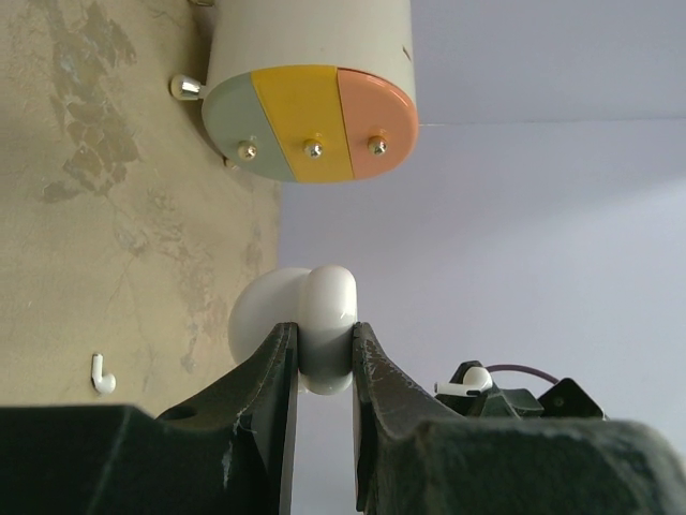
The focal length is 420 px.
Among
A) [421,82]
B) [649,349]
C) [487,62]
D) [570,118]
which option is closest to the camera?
[487,62]

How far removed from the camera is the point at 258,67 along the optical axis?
0.379 m

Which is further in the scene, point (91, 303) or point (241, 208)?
point (241, 208)

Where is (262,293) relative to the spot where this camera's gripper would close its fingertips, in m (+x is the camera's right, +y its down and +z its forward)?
(-0.026, -0.012, 0.015)

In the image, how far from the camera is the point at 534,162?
2.870 ft

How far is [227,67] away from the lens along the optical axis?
39.8 cm

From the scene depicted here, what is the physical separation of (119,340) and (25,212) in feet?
0.436

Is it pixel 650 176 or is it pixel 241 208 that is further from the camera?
pixel 650 176

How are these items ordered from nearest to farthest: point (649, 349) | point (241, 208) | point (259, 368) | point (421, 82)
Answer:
1. point (259, 368)
2. point (241, 208)
3. point (421, 82)
4. point (649, 349)

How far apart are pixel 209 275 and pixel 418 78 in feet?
1.628

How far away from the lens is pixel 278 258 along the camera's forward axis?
2.799 feet

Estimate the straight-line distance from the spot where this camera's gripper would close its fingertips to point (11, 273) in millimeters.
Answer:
215

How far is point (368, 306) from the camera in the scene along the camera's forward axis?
84.1 cm

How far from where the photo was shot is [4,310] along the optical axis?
24.0 centimetres

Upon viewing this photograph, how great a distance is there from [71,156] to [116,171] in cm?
4.8

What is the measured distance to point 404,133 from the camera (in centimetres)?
46.1

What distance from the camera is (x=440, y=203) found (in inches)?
34.20

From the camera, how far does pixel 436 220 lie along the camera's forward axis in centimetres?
86.3

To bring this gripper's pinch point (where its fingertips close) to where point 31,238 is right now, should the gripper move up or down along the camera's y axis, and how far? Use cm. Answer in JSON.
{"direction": "up", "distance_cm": 3.9}

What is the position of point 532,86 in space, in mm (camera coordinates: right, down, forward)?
(335, -318, 754)

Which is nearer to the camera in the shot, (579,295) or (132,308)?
(132,308)

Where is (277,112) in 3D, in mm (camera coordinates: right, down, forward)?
(-73, -152, 425)

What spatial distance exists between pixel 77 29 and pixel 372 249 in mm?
630

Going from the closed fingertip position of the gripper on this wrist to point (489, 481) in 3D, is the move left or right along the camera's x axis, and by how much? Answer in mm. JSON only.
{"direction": "right", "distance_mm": 19}

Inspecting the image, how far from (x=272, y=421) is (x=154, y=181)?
0.386m

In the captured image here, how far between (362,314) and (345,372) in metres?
0.748

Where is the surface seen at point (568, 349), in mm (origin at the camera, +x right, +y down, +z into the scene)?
(433, 173, 813)
